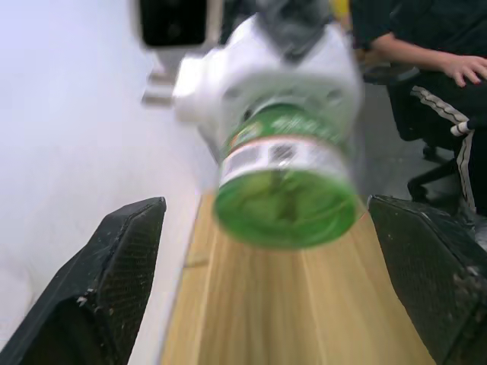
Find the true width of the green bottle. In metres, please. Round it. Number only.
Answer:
0.04
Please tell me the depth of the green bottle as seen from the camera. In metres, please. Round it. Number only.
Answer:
0.09
